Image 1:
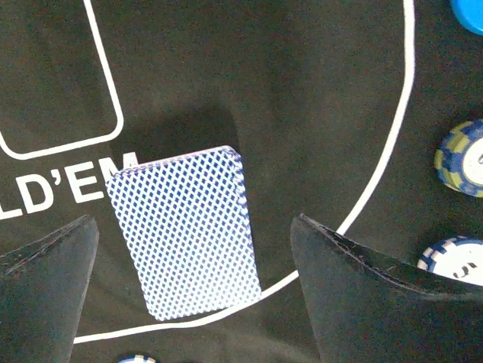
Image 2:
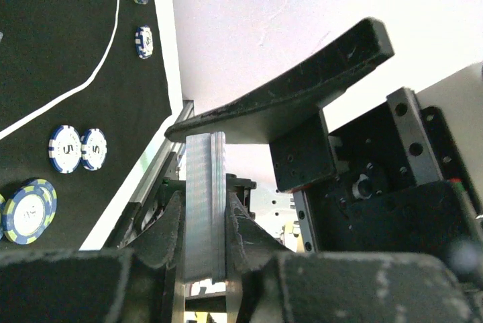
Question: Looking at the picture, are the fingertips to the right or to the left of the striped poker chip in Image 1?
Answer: left

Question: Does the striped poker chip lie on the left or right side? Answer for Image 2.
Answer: left

